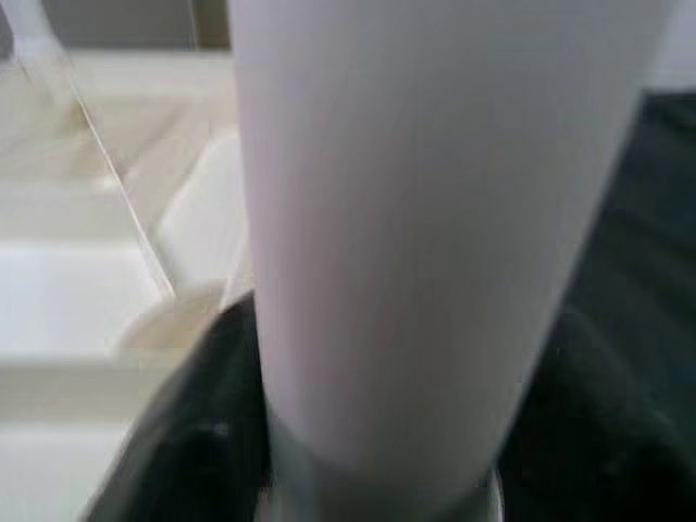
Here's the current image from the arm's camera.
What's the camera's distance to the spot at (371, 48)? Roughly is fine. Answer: Maybe 0.04 m.
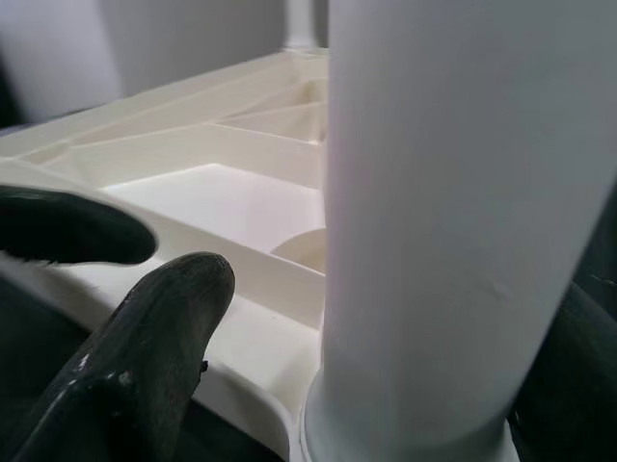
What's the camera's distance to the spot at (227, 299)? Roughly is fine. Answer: Maybe 0.09 m.
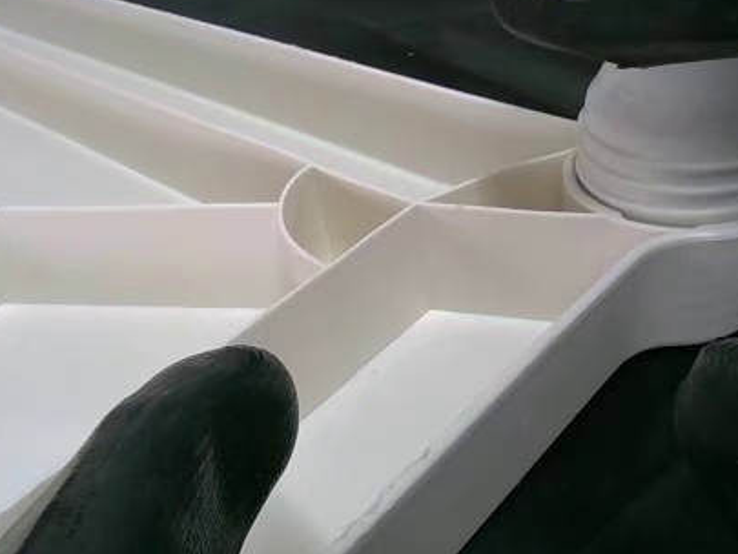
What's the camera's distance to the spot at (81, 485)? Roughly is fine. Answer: Maybe 0.06 m.
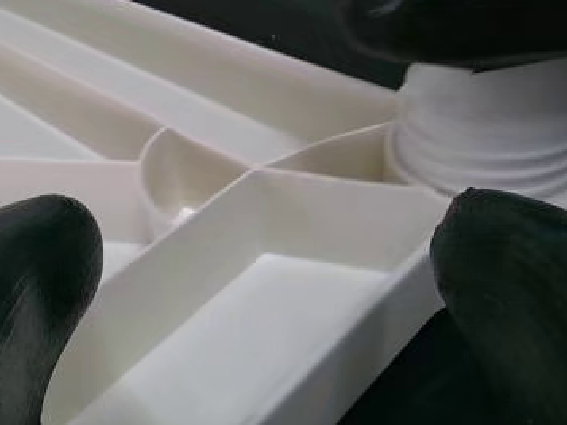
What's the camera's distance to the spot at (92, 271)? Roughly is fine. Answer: Maybe 0.09 m.
